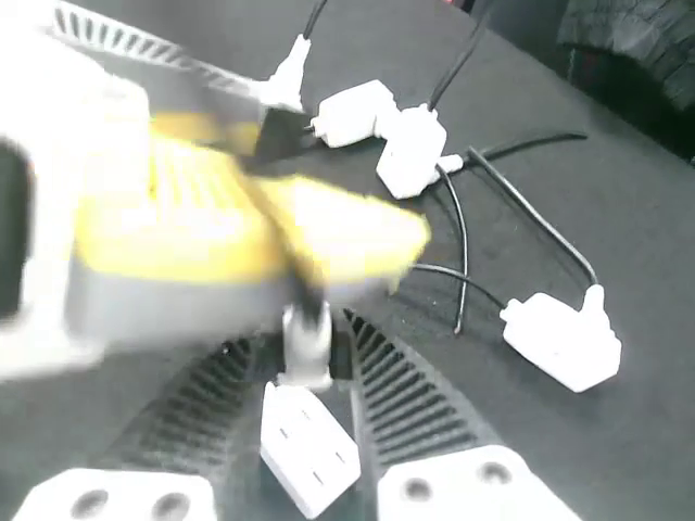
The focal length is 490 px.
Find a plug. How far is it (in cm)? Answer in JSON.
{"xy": [559, 338], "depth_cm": 24.8}
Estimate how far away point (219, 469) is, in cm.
8.0
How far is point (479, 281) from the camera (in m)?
0.287
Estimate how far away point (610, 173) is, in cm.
36.9
